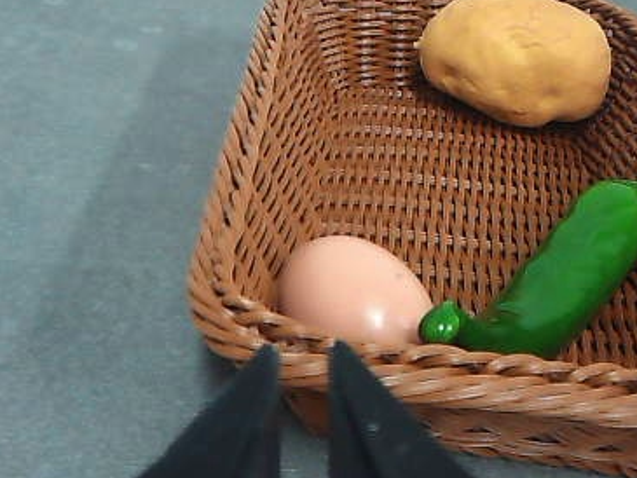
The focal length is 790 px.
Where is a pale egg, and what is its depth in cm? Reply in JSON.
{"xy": [351, 292], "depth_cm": 24.2}
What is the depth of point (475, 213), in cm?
34.6
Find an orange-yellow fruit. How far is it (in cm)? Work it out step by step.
Position in the image: (513, 56)
Edge pixels: (437, 14), (604, 97)
Span in pixels = sqrt((604 - 437)**2 + (97 - 14)**2) = 186 px
Real span ~ 9.1 cm
Depth = focal length * real span / span in pixels = 790 * 9.1 / 186 = 38.7 cm
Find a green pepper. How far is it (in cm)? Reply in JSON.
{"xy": [564, 273], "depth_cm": 27.4}
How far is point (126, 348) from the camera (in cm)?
27.6
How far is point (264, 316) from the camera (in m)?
0.209
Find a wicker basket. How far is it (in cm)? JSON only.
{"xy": [255, 131], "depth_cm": 28.9}
